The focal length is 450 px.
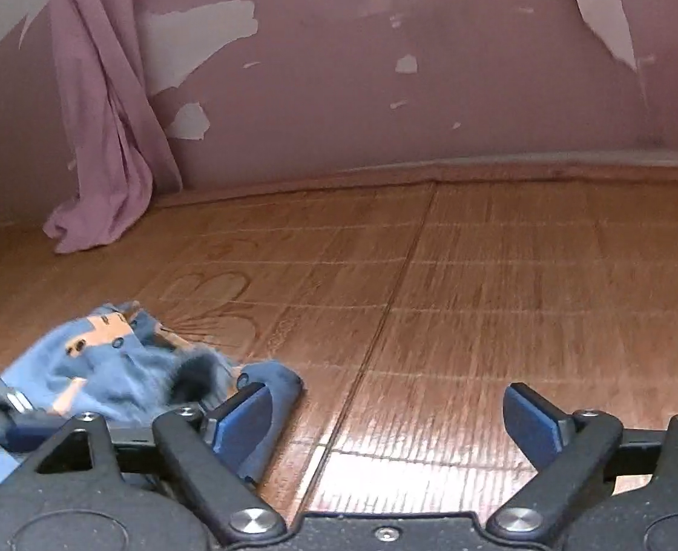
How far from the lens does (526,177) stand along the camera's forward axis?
426 mm

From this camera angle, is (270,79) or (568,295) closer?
(568,295)

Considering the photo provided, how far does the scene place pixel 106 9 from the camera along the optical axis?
520mm

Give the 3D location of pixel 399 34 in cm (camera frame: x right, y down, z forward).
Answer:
(6.5, -28.4, 47.8)

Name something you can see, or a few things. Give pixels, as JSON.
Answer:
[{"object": "pants", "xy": [128, 372]}]

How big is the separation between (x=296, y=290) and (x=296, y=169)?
0.31 m

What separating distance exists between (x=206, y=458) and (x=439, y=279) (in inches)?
10.37

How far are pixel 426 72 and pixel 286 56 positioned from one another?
18.5 centimetres

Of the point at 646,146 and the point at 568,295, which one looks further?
the point at 646,146

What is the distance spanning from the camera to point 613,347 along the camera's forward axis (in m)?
0.22

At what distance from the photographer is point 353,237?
1.327 ft

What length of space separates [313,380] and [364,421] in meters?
0.05

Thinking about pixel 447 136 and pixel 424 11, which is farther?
pixel 447 136

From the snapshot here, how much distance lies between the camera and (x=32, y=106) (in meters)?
0.73

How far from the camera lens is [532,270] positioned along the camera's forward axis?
0.987ft

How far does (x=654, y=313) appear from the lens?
232mm

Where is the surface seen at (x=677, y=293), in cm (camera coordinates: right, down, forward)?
(22.1, 1.2, 23.8)

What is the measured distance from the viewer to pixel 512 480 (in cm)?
17.1
